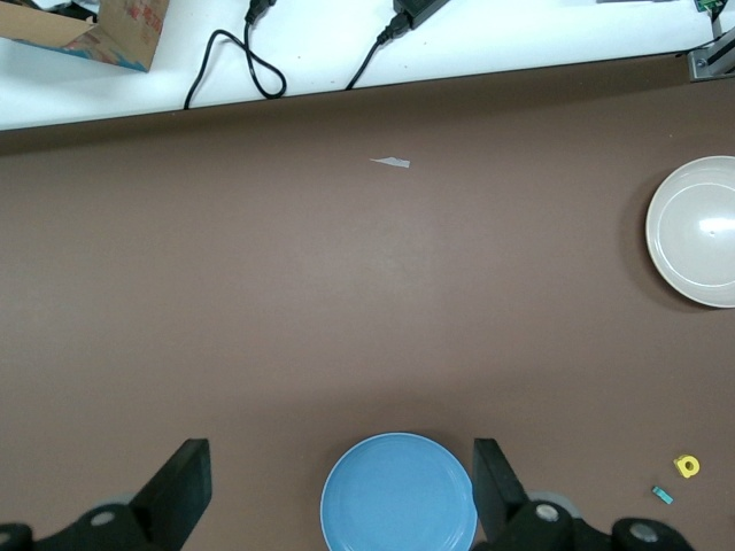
A straight line from the spot at x=548, y=211 to the blue plate at x=396, y=494 would be 42cm long.
The distance between the lens and the blue plate at x=396, y=494 is 58cm.
The spot at x=472, y=437 lies at roughly 58cm from the camera.
Comparing the spot at x=481, y=517 with the spot at x=565, y=367, the object at greater depth is the spot at x=565, y=367.
The distance from the camera to the spot at x=548, y=211 is 60cm.
The depth of the spot at x=92, y=431 is 60cm.
